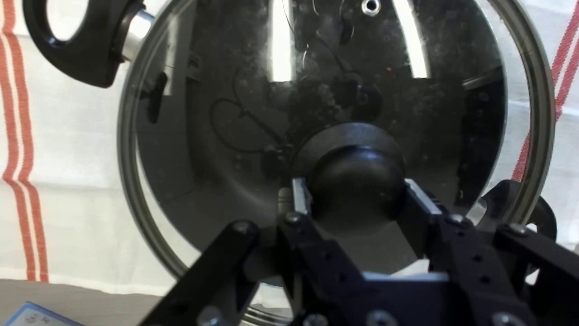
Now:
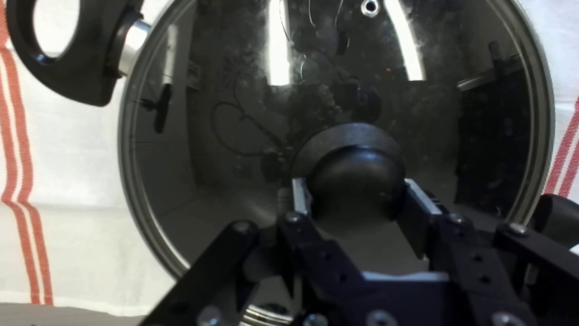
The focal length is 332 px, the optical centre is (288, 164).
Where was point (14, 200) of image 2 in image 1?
[15, 179]
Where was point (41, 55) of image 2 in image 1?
[53, 39]
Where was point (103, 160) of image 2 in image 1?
[102, 142]
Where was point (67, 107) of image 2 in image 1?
[68, 92]
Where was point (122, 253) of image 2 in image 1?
[116, 233]
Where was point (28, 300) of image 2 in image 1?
[24, 277]
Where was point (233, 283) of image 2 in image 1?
on the gripper
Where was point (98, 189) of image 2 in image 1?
[96, 170]
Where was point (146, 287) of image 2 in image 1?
[138, 266]
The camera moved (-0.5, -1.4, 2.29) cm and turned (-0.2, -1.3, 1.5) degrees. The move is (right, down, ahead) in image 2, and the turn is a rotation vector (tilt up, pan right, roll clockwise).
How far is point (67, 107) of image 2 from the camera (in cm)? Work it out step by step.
Match in image 1: (68, 92)
Lens distortion: small
Corrected for the turn = (68, 92) rotated by (0.2, 1.3, -1.5) degrees = (77, 97)
Disparity in x = 77 - 67 = 10 px
Pixels from centre = 77 - 288 = -211 px
Depth = (focal length * move right - pixels from centre * move ahead) / disparity = (332 * (-0.5) - (-211) * 2.29) / 10 = (-166 - (-483.19)) / 10 = 317.19 / 10 = 31.7 cm
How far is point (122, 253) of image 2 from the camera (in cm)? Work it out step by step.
Match in image 1: (116, 233)
Lens distortion: small
Corrected for the turn = (116, 233) rotated by (0.2, 1.3, -1.5) degrees = (127, 235)
Disparity in y = 235 - 253 = -18 px
Pixels from centre = 235 - 164 = 71 px
Depth = (focal length * move down - pixels from centre * move ahead) / disparity = (332 * (-1.4) - 71 * 2.29) / (-18) = (-464.8 - 162.59) / (-18) = -627.39 / (-18) = 34.9 cm
